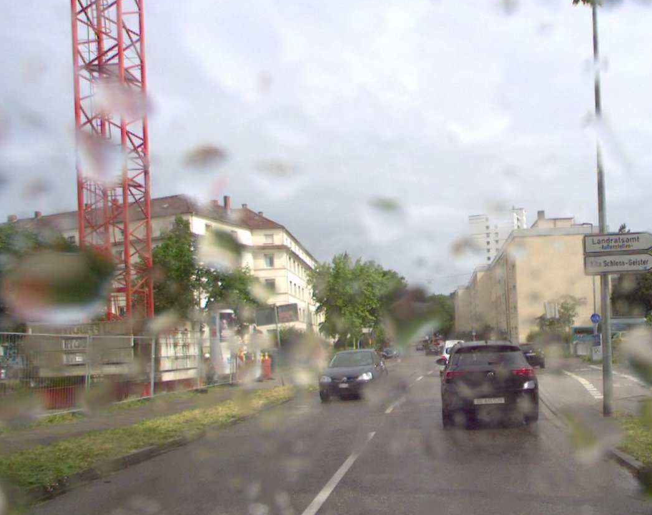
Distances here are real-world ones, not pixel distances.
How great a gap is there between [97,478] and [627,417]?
812cm

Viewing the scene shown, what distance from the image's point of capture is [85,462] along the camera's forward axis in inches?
342

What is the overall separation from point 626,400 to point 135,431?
988cm

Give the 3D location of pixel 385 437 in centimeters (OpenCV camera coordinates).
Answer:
(97, 284, 936)

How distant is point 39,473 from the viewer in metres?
7.87

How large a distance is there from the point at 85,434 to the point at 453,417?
664cm

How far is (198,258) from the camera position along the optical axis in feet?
121

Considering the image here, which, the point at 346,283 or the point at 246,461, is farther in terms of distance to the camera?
the point at 346,283

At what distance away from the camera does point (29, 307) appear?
1652 inches

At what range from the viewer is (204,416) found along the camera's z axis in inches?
531

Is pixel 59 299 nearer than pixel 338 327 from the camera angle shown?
Yes

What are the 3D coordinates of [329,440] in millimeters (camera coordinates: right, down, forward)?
(99, 2983, 9806)

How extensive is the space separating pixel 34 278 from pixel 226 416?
3223 centimetres

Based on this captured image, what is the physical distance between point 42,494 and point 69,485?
43 centimetres

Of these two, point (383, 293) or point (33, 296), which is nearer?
point (33, 296)

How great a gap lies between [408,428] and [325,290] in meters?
50.5

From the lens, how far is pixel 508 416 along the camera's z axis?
9761 millimetres

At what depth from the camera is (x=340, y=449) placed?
8.67 m

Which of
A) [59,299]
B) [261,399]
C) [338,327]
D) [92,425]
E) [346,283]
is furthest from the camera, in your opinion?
[346,283]

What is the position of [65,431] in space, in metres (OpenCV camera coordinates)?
(-5.00, 3.45, 12.65)

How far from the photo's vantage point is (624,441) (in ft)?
24.3

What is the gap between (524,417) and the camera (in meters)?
9.74

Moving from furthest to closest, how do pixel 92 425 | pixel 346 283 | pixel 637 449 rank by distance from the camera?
pixel 346 283 > pixel 92 425 > pixel 637 449
